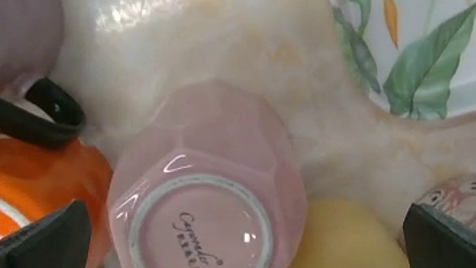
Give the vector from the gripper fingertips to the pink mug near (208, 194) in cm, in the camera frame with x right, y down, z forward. (-1.3, -0.4, 2.3)
